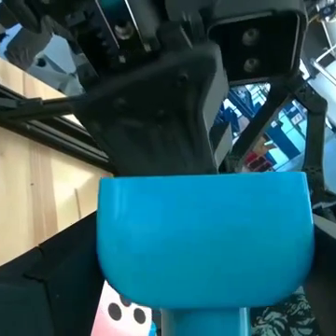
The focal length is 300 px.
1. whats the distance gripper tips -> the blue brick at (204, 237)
1.0 in
